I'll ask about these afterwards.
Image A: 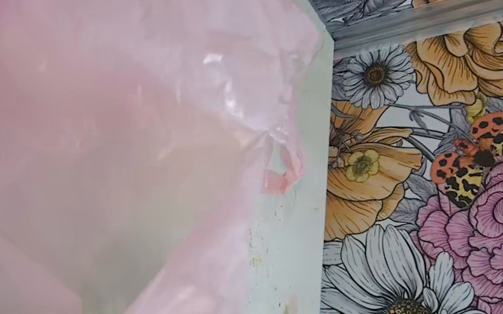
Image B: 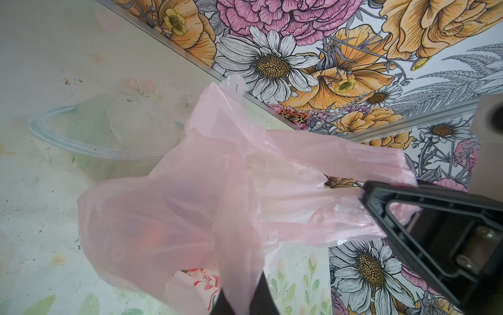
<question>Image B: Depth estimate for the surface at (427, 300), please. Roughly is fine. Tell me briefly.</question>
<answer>Looks like 22 inches.</answer>
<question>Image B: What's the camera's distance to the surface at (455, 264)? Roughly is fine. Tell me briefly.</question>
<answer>Estimated at 4 inches.</answer>
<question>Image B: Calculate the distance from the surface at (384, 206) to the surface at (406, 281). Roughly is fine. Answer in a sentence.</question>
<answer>It's about 30 inches.</answer>
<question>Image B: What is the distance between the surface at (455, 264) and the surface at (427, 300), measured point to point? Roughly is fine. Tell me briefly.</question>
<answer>About 29 inches, straight-line.</answer>
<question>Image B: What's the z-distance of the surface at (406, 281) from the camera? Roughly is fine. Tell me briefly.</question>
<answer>About 24 inches.</answer>
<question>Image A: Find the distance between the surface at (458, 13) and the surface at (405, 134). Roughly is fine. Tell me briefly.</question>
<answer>Estimated: 8 inches.</answer>
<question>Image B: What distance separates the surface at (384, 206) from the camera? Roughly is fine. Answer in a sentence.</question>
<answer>Its depth is about 5 inches.</answer>
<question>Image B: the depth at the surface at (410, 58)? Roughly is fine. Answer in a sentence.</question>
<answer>Its depth is about 19 inches.</answer>
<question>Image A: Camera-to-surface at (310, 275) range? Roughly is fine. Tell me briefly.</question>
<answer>28 inches, roughly.</answer>
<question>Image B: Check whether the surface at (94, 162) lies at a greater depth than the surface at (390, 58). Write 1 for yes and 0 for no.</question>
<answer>0</answer>
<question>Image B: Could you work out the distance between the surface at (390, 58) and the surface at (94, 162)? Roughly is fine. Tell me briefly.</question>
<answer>roughly 30 inches</answer>
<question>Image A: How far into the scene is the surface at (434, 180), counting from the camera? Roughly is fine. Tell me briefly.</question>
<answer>32 inches, roughly.</answer>
